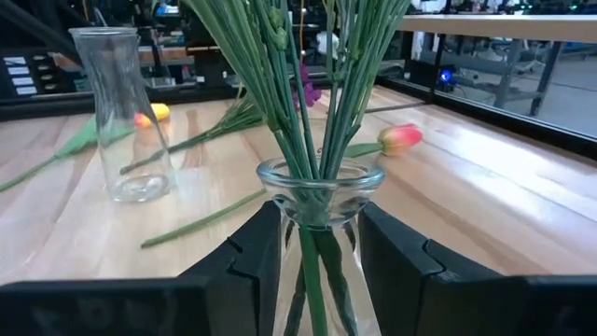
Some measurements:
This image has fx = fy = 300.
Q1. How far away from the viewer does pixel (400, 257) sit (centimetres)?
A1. 7.0 cm, roughly.

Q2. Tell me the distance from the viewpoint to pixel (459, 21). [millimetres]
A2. It's about 245 mm away.

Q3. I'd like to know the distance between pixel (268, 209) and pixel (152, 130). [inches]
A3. 8.4 in or so.

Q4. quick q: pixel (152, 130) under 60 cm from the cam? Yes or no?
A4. Yes

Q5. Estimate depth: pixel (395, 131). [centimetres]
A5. Roughly 34.3 cm from the viewpoint.

